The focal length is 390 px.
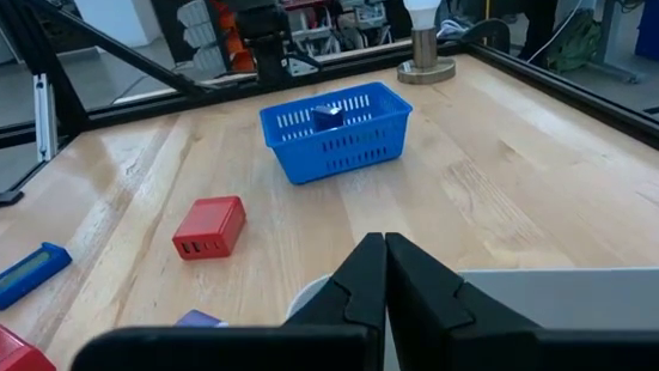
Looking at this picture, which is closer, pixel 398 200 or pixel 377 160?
pixel 398 200

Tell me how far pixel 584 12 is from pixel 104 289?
3351 mm

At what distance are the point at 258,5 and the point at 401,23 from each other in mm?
1853

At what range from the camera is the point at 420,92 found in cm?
58.8

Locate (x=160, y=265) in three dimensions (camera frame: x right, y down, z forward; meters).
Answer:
(-0.150, 0.071, 0.348)

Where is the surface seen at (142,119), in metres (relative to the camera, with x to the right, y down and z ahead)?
(-0.344, -0.123, 0.718)

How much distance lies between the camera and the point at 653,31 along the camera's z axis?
2.673 meters

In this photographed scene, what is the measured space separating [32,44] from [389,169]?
627mm

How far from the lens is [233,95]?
721mm

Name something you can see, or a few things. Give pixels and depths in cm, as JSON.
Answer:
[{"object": "bin", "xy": [583, 281], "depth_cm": 17.1}]

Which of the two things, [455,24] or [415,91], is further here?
[455,24]

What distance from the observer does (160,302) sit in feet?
1.012

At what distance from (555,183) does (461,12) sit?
238.0 centimetres

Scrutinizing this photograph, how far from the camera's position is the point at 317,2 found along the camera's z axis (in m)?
2.216

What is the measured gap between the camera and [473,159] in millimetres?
403

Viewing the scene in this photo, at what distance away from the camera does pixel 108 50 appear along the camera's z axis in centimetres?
67.6

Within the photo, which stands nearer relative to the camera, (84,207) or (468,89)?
(84,207)

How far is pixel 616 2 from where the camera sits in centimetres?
255.0
